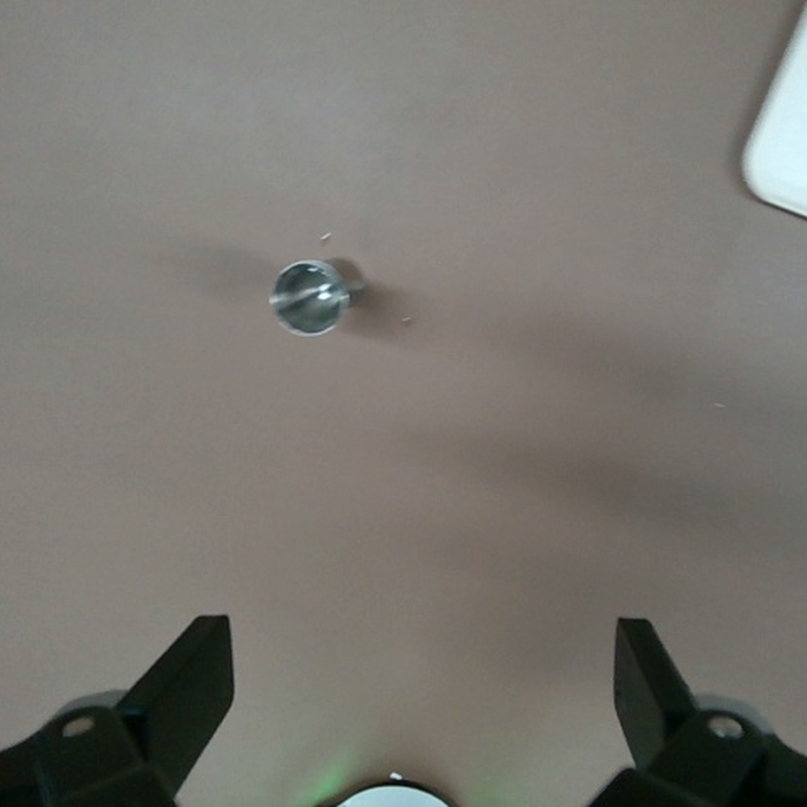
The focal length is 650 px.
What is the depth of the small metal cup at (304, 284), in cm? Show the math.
Actual size ≈ 4.6 cm
Edge pixels: (284, 269), (342, 313)
Size in the image = √((342 − 284)² + (313 − 269)²) = 73 px
Distance from the camera = focal length × actual size ÷ size in the image = 650 × 4.6 ÷ 73 = 41.0 cm
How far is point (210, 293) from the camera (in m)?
0.532
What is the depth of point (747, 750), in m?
0.099
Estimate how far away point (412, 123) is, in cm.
49.7
